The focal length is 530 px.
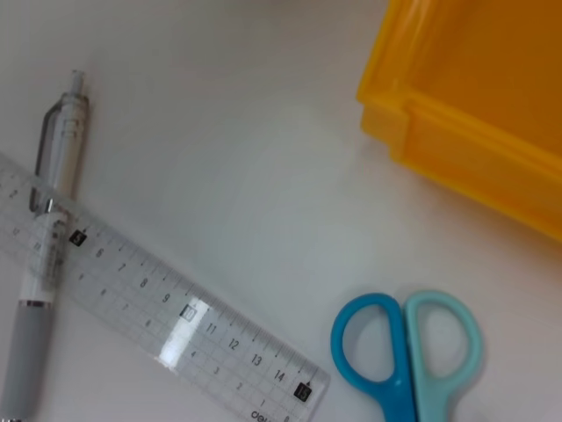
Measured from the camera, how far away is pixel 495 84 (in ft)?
0.72

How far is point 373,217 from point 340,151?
0.03m

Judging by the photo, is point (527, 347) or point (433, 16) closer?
point (433, 16)

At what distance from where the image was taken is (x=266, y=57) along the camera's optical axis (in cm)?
22.8

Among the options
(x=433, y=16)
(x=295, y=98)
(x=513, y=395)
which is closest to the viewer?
(x=433, y=16)

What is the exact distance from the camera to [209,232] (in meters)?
0.21

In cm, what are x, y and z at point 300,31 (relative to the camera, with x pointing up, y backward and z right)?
(7.8, -23.1, 0.6)

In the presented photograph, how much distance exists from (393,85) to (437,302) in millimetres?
86

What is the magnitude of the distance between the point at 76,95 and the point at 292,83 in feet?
0.29

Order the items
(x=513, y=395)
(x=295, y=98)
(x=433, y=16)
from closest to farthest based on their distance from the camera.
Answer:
(x=433, y=16), (x=513, y=395), (x=295, y=98)

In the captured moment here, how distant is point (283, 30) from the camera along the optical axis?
0.23 meters

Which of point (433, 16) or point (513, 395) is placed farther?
point (513, 395)

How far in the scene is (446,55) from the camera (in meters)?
0.23

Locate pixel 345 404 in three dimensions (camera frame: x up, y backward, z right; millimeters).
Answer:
(-68, -189, 21)

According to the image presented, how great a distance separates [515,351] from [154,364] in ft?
0.43

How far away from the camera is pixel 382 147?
0.21 metres

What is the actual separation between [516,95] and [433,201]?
5.8 centimetres

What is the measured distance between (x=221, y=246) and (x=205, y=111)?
5.8cm

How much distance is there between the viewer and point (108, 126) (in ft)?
0.72

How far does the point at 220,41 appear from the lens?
23.0 centimetres

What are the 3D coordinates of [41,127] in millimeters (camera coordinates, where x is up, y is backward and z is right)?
(34, -219, -100)

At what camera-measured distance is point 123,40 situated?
0.23m

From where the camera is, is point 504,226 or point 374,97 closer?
point 374,97
